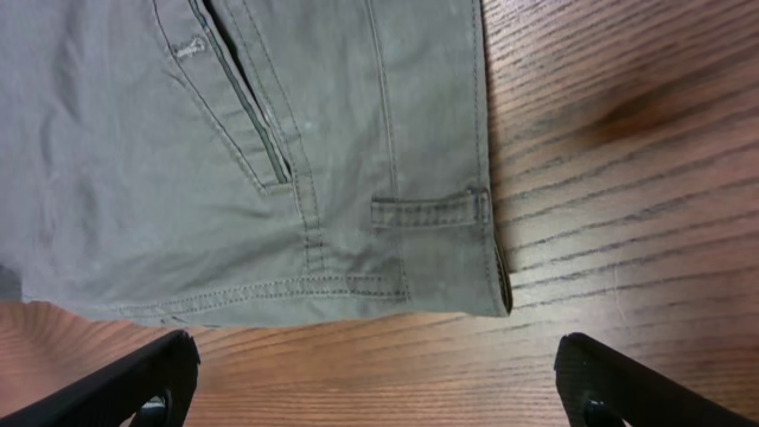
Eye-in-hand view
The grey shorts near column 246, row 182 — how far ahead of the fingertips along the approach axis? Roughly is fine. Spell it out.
Twelve centimetres.
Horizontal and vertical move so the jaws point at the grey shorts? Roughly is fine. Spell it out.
Seven centimetres to the left and zero centimetres up.
